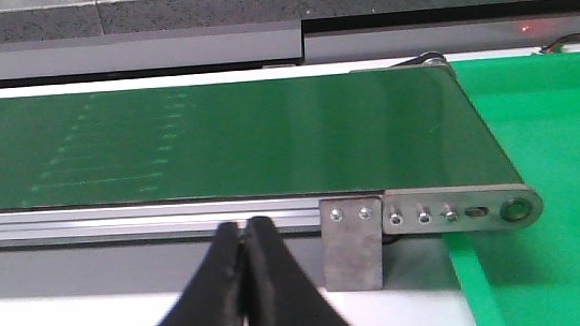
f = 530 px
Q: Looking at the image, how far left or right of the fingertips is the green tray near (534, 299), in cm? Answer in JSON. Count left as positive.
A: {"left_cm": -16.0}
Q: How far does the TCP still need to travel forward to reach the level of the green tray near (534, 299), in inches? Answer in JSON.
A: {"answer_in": 5.7}
